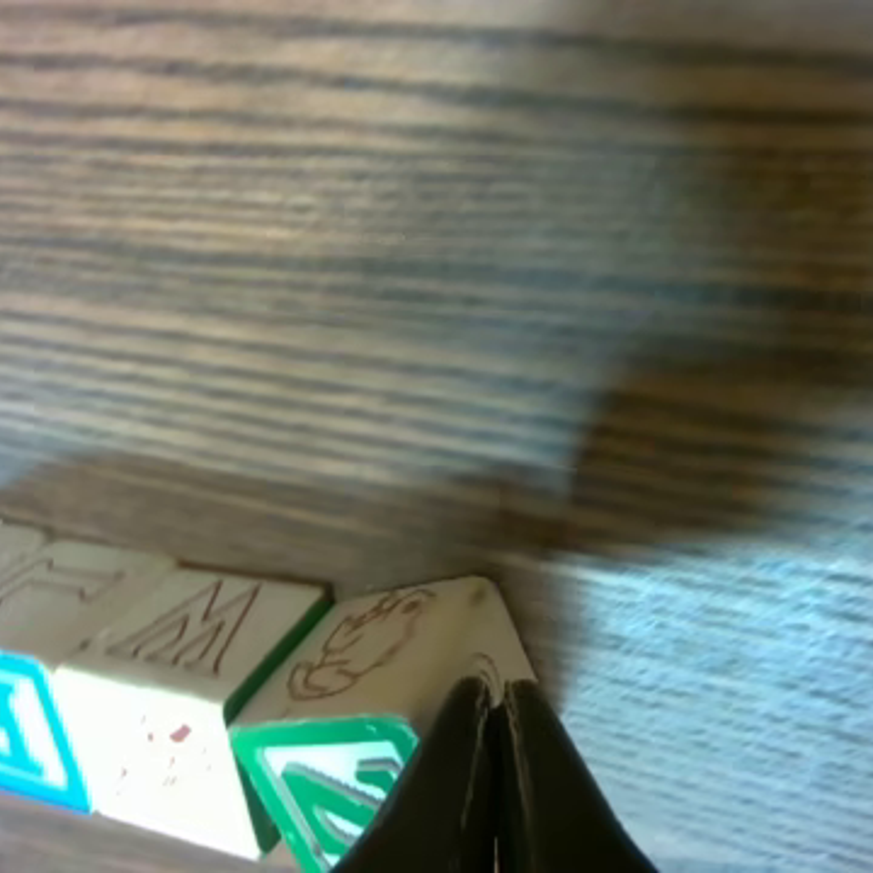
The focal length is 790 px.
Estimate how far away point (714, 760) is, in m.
0.12
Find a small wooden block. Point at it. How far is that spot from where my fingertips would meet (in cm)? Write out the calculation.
Where the fingertips would meet: at (491, 721), depth: about 9.5 cm
Small wooden block: at (331, 726), depth: about 9.9 cm
Ahead = object depth - fingertip depth = 9.9 - 9.5 = 0.4 cm
Right of the fingertips: about -2.0 cm
Down from the fingertips: about 0.2 cm
Distance = sqrt(ahead^2 + right^2 + down^2) = sqrt(0.4^2 + (-2.0)^2 + 0.2^2) = 2.0 cm
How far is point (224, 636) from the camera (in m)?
0.12
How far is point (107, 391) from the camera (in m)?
0.13
